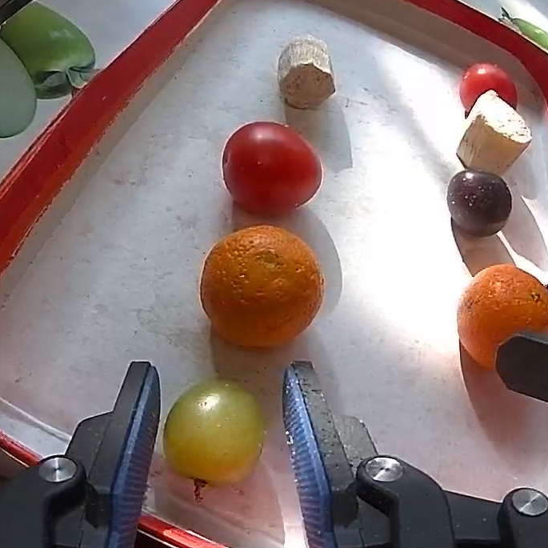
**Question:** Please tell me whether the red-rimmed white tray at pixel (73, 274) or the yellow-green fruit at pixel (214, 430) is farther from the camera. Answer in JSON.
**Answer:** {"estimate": "red-rimmed white tray"}

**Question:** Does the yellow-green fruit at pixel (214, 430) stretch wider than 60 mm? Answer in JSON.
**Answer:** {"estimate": false}

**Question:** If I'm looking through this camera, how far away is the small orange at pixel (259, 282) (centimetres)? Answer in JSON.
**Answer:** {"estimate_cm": 12.9}

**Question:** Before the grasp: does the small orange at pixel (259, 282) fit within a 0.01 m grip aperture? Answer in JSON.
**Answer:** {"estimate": false}

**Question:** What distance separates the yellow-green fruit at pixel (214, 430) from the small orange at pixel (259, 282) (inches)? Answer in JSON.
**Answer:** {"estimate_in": 1.6}

